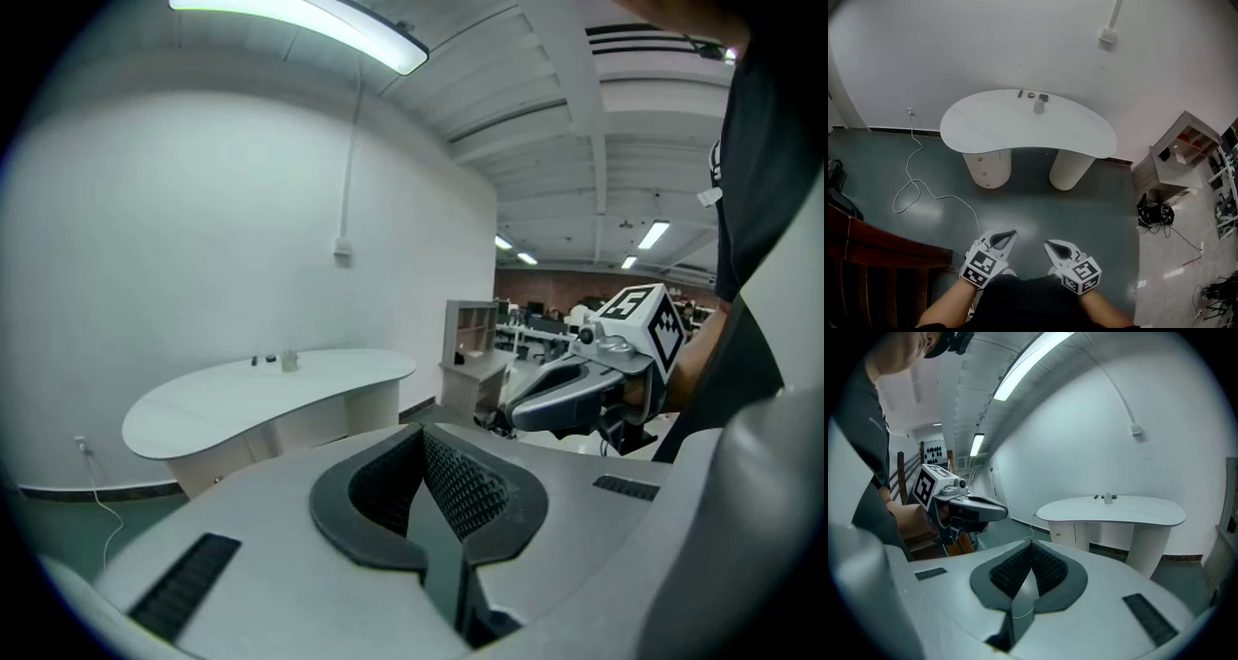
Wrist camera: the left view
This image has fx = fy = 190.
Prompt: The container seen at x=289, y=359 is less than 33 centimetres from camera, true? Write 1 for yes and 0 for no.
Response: 0

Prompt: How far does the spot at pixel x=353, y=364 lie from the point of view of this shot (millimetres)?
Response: 881 millimetres

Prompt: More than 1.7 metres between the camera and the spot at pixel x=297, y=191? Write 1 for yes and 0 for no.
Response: 0

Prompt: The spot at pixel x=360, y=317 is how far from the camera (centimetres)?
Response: 122.0 centimetres

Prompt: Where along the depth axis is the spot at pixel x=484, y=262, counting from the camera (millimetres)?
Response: 2157 millimetres

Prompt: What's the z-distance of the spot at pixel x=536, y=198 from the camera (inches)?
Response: 84.8 inches

